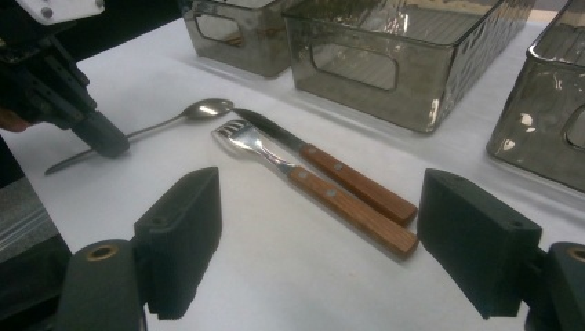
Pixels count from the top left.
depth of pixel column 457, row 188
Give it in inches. 3.3
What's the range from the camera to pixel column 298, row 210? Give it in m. 0.210
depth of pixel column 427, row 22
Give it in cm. 38.7
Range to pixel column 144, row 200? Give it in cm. 23.6
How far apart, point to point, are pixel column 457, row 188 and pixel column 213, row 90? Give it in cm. 30.3
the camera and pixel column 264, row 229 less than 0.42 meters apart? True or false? True
